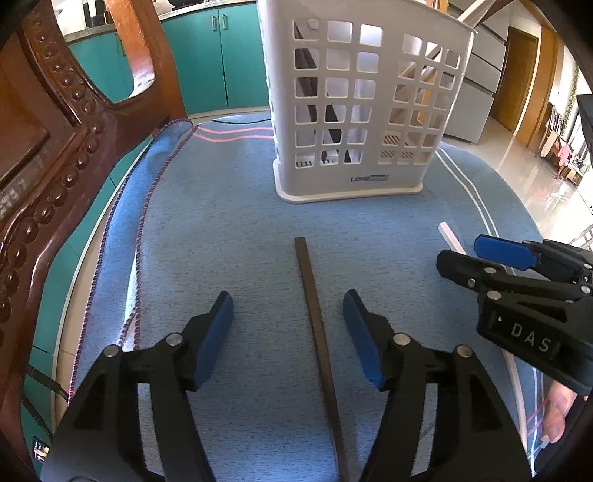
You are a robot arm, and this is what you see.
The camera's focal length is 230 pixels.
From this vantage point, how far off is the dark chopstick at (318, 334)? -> 11.0 cm
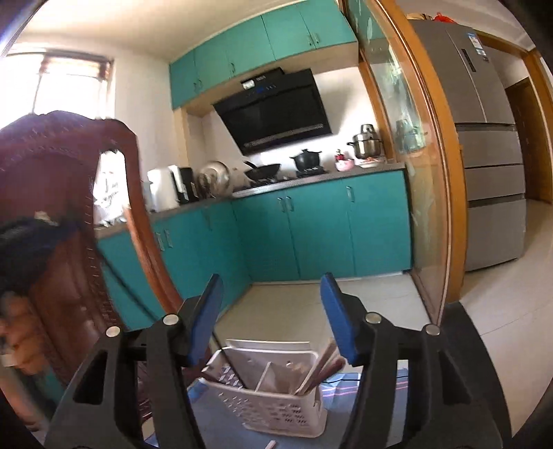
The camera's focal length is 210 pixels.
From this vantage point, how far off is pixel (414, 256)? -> 121.7 cm
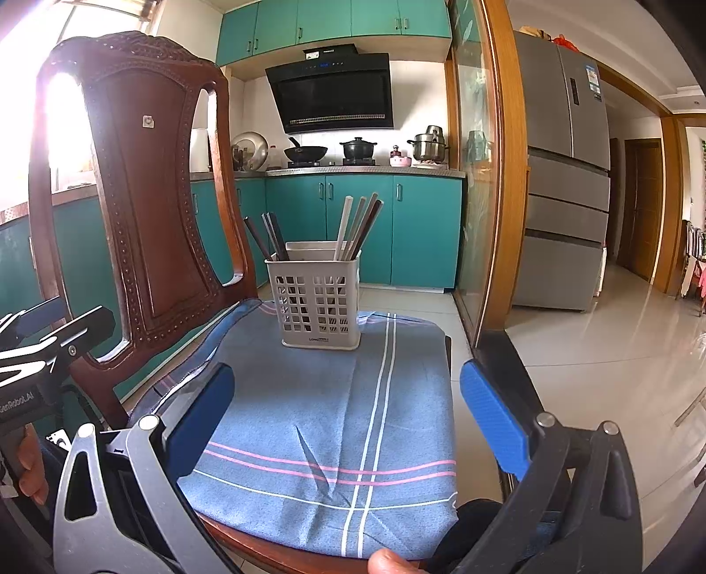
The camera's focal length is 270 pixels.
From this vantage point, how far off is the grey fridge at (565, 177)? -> 113.1 cm
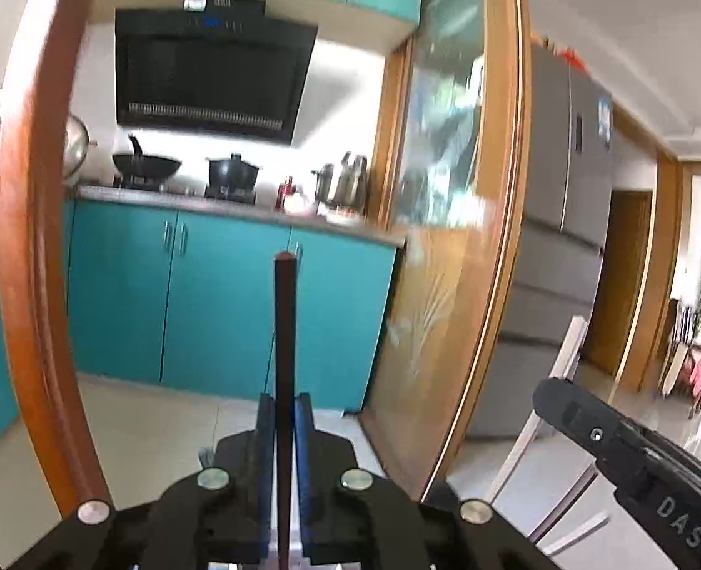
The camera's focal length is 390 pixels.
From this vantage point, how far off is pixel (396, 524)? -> 6.2 cm
